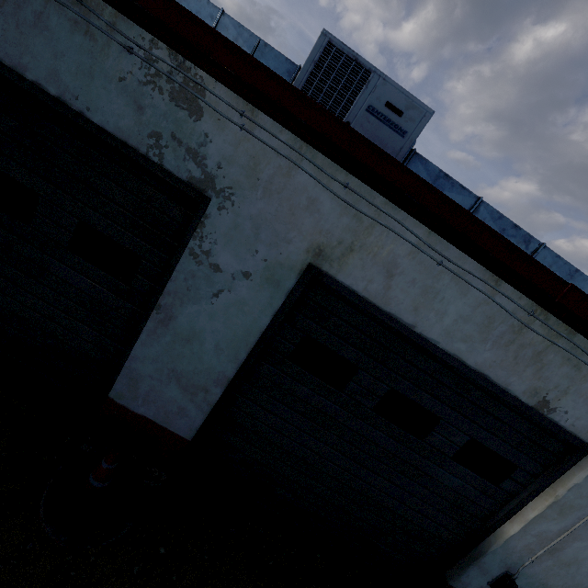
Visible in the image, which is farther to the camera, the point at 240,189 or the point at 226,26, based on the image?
the point at 226,26

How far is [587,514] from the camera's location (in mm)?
3186

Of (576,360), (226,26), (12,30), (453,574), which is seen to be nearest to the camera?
(12,30)

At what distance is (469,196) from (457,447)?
9.55 feet

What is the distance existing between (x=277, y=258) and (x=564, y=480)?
388 cm

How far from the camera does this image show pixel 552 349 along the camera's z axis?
2.71 m

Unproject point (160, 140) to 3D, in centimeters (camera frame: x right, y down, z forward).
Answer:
(-110, -127, 242)

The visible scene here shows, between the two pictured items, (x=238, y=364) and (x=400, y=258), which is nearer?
(x=400, y=258)

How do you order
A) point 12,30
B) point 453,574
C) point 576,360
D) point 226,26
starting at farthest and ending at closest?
1. point 453,574
2. point 226,26
3. point 576,360
4. point 12,30

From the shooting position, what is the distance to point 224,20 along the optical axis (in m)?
3.21

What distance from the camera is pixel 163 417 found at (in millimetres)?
3170

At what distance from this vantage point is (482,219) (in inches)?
142

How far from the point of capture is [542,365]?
276 cm

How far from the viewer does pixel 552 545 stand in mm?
3301

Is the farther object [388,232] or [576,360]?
[576,360]

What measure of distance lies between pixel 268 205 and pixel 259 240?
308 mm

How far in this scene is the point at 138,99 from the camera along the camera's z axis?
2352mm

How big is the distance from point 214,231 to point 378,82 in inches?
90.5

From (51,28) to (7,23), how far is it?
1.15 ft

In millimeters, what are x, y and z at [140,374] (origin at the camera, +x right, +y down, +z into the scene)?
(-1592, 832, 3041)

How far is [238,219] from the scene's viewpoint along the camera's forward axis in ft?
8.39

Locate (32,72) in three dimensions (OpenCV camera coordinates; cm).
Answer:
(-208, -177, 234)

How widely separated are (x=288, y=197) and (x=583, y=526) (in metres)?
4.74
